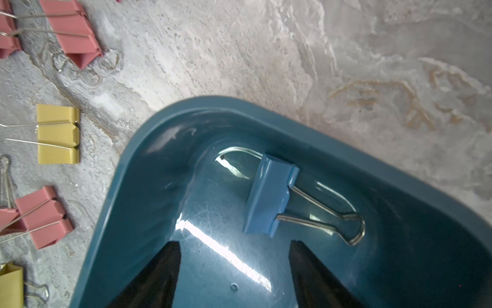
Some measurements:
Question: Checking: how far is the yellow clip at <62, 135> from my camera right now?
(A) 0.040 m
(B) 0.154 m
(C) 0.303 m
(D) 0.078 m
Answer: (B) 0.154 m

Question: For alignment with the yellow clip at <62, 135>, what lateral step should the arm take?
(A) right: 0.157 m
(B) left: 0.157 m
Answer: (B) left: 0.157 m

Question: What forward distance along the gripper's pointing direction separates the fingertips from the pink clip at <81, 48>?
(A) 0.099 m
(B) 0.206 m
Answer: (A) 0.099 m

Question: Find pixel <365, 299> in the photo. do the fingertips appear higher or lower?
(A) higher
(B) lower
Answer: (A) higher

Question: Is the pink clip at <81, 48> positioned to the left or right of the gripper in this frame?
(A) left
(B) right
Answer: (A) left

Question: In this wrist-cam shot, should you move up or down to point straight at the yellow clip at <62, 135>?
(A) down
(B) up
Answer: (B) up

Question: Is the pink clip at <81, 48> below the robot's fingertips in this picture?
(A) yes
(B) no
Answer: (B) no

